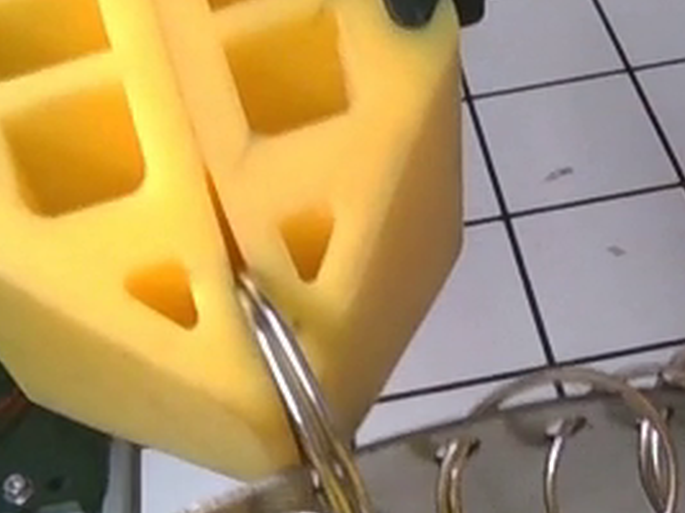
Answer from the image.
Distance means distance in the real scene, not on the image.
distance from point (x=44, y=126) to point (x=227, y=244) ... 1.9 cm.
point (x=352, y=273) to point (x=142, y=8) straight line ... 3.0 cm.
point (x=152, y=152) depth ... 8.5 cm.
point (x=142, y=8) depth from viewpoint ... 8.9 cm.
